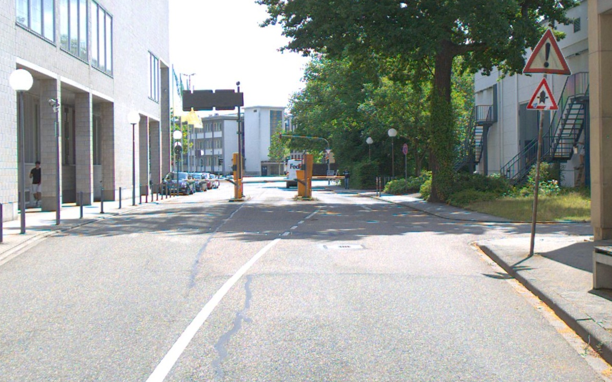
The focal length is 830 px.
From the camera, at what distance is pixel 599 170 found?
1626 cm

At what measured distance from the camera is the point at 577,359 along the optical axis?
6762mm

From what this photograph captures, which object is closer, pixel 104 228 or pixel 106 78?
pixel 104 228

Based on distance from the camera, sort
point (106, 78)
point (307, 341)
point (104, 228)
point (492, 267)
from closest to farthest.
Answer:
point (307, 341) < point (492, 267) < point (104, 228) < point (106, 78)

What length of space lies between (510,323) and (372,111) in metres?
56.9

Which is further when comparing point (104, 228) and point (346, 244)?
point (104, 228)

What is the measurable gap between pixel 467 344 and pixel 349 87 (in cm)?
6589

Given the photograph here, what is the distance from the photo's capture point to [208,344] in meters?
7.29

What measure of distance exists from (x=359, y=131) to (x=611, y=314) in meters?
67.3

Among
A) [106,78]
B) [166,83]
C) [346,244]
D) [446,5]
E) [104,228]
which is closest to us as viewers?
[346,244]

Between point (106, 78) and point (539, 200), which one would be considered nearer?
point (539, 200)

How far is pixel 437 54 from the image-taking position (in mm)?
34046

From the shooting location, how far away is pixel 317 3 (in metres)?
28.6

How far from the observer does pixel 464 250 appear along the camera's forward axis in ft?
52.0

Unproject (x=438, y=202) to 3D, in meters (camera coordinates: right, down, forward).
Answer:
(5.37, 0.46, 33.76)

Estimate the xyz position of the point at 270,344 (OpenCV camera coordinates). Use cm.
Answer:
(-30, 127, 729)

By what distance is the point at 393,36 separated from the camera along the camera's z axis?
28392mm

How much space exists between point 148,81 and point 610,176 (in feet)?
136

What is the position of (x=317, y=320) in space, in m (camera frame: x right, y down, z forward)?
(0.12, 1.24, 8.46)

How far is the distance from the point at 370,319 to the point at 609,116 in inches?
383

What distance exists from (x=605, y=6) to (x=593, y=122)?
2.21 metres

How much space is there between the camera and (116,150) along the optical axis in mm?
42777

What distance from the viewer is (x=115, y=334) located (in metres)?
7.91
